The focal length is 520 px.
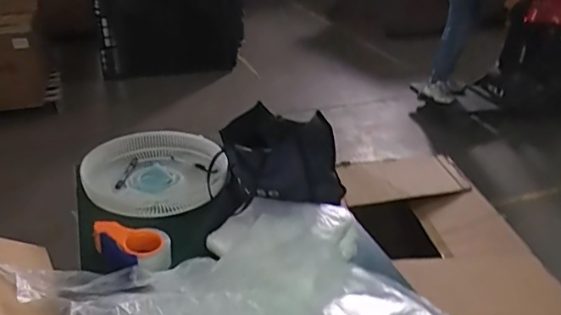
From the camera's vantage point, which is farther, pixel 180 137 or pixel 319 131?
pixel 180 137

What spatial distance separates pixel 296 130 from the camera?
1.131m

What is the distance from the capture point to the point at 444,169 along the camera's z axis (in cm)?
191.2

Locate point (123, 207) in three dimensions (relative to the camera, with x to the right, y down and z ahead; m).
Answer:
(-0.373, 0.120, 1.242)

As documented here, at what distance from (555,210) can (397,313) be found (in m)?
1.930

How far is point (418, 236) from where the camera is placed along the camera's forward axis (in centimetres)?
174.2

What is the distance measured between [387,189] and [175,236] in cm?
90.5

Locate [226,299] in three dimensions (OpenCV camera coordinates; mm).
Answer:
(-90, 238, 877)

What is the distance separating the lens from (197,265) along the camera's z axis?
37.90 inches

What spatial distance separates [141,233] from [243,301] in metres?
0.300

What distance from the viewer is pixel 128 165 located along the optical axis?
4.487ft

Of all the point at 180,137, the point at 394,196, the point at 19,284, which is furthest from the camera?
the point at 394,196

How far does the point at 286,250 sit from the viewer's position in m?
0.998

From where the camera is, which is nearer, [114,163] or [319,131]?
[319,131]

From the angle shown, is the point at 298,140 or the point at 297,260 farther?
the point at 298,140

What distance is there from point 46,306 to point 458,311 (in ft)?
4.132

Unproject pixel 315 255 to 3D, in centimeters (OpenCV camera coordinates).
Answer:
(6.8, 19.0, 101.3)

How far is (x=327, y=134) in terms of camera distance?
120.7 centimetres

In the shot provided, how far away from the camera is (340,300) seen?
96.8 centimetres

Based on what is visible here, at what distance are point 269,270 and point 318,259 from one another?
3.96 inches

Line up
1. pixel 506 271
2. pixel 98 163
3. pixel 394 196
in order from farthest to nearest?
pixel 394 196, pixel 506 271, pixel 98 163

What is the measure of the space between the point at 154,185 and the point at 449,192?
1.027m

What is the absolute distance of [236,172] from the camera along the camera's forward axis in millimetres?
1225
